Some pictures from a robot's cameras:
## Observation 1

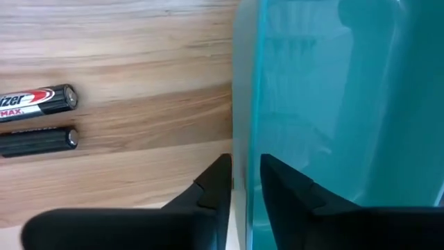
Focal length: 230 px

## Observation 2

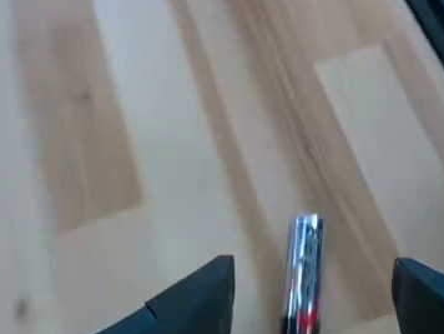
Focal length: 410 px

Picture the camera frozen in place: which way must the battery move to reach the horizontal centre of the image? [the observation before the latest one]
right
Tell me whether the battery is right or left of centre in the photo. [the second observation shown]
right
